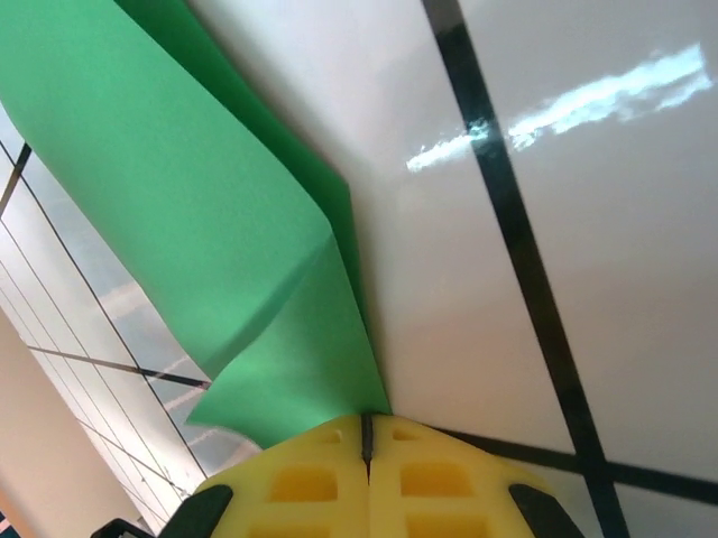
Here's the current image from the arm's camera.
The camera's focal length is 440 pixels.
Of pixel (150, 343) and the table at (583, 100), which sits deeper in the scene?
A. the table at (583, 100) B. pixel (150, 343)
B.

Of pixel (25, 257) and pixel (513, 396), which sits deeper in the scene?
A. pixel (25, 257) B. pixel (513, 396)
A.

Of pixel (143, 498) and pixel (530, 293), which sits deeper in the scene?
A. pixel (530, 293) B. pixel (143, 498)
B.

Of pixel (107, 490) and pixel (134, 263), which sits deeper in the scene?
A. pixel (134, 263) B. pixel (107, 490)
B.

